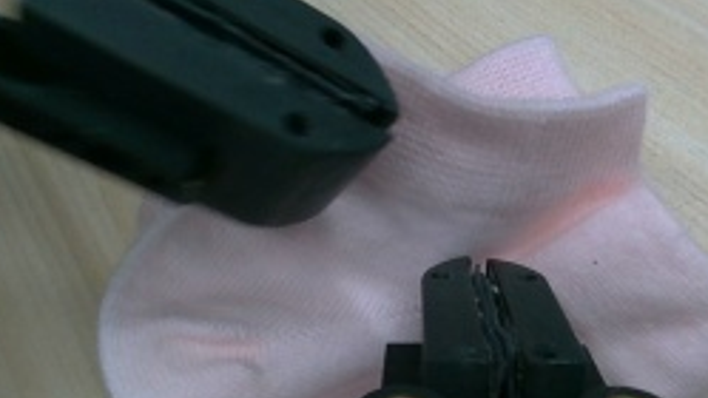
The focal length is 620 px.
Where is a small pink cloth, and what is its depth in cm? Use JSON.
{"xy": [251, 316], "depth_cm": 9.9}
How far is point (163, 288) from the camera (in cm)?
9.7
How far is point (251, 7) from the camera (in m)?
0.070
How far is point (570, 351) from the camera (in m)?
0.070
